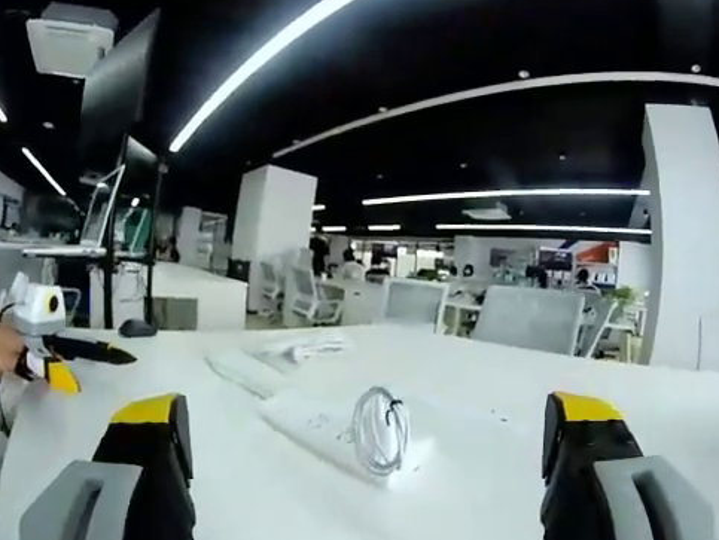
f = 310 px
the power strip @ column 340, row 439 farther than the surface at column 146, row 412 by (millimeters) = 222
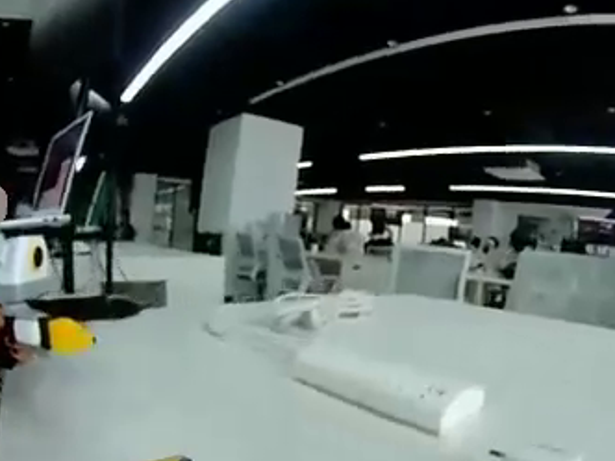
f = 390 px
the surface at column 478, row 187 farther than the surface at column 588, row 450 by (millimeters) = 4405
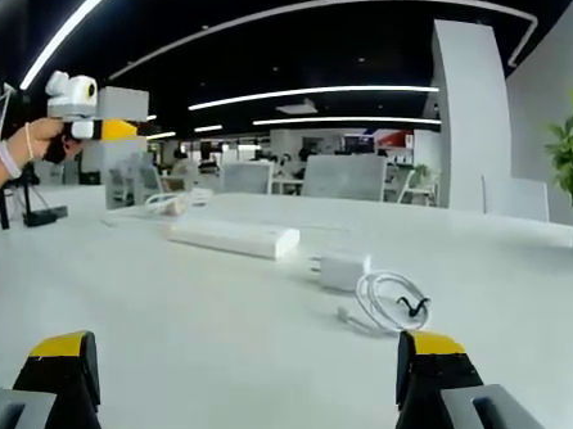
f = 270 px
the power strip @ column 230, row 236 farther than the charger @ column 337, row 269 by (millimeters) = 118
